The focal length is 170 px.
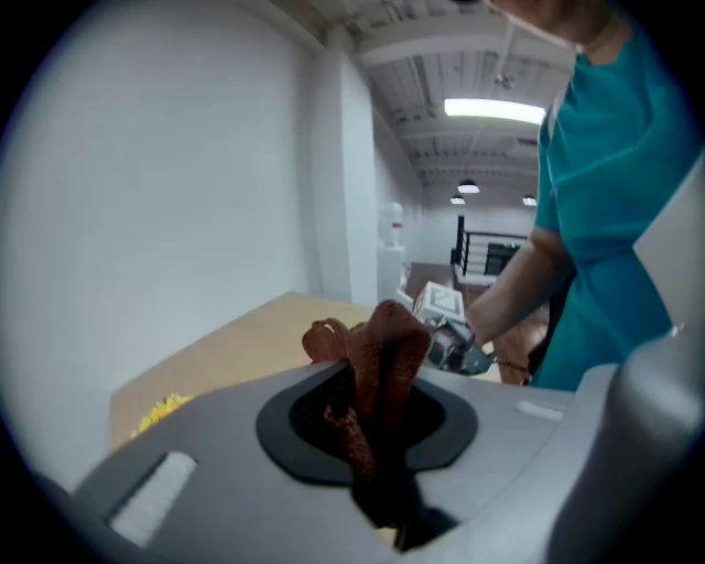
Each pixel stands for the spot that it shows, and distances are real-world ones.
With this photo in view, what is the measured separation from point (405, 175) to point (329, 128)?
279.2 centimetres

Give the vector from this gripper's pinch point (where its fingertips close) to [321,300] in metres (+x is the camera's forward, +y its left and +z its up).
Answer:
(0.699, 0.176, -0.046)

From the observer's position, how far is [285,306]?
0.753 metres

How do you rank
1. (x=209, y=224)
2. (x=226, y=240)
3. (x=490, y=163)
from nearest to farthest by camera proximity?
(x=209, y=224) → (x=226, y=240) → (x=490, y=163)

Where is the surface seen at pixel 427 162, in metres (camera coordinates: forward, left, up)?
(3.540, -1.864, 3.019)

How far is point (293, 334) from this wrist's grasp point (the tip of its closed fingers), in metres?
0.521

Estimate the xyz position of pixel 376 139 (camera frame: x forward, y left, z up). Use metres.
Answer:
(1.757, -0.271, 1.815)

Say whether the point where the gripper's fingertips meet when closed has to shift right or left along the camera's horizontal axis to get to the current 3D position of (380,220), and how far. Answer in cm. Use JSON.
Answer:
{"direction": "right", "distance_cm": 25.8}

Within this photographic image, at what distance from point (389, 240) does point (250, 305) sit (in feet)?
4.665

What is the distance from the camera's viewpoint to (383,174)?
2.080 m

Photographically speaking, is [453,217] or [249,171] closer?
[249,171]

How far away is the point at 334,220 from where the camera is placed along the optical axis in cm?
100.3

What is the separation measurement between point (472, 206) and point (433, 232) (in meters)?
1.413

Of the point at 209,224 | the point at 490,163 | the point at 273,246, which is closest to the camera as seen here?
the point at 209,224

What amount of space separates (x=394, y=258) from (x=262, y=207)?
52.64 inches

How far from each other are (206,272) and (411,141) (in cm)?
408.1

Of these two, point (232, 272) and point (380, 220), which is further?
point (380, 220)

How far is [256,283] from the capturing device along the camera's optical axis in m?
0.756

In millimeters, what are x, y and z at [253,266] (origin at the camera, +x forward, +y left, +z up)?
(733, 490, 69)

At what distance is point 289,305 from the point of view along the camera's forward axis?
76.4cm

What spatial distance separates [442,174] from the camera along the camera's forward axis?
4.163 metres

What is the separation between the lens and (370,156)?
1.142m

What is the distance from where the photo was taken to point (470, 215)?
415.0 cm

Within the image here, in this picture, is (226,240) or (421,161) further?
(421,161)

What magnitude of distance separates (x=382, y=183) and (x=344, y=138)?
1.396 metres

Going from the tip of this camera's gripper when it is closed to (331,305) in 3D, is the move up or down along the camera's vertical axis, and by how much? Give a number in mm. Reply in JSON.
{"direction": "down", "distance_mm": 64}

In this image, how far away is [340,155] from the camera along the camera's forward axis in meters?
0.849
